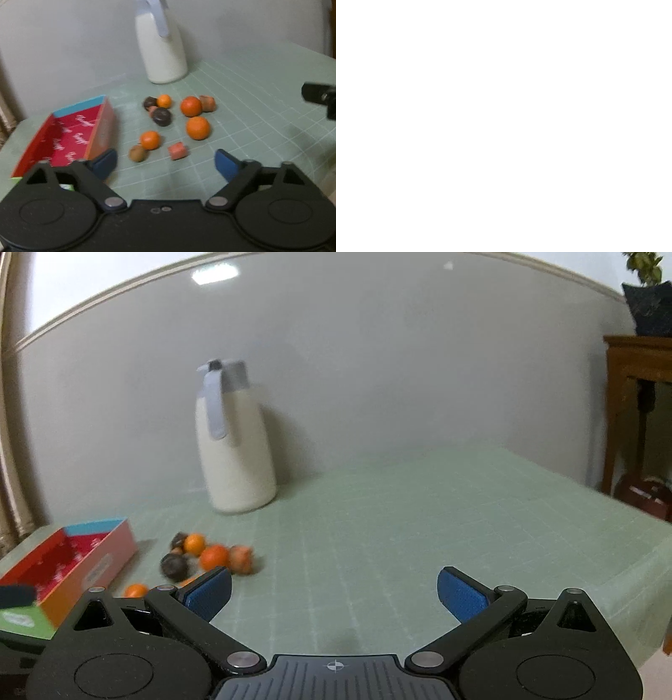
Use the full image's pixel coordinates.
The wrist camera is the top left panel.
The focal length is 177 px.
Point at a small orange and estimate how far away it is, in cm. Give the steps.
Position in the image: (149, 139)
Edge pixels: (139, 140), (160, 140)
Apparent size = 160 - 139 = 21 px
Actual size ~ 3.4 cm
Distance from the camera = focal length * actual size / apparent size = 177 * 3.4 / 21 = 28.7 cm
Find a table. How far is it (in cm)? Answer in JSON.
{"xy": [254, 100], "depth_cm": 33.4}
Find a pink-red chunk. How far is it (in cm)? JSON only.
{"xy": [177, 150], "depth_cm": 24.2}
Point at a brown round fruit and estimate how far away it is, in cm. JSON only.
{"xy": [137, 153], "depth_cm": 25.6}
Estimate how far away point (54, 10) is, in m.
0.466
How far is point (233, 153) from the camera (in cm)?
23.4
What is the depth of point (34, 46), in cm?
50.2
